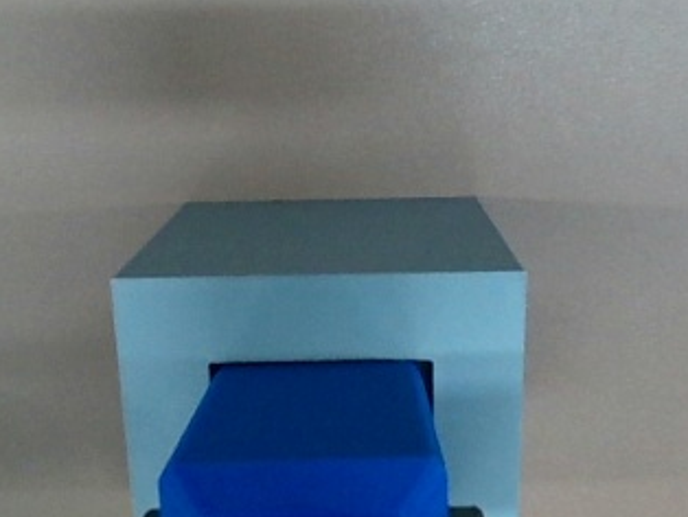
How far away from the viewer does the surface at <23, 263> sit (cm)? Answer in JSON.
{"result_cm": 26.6}
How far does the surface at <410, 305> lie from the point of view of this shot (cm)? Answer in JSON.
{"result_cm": 18.3}
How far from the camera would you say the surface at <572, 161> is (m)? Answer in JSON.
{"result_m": 0.254}
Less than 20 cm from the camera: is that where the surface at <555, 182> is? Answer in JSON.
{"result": false}
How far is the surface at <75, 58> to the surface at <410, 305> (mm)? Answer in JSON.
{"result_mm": 134}
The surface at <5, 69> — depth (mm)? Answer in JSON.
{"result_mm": 251}
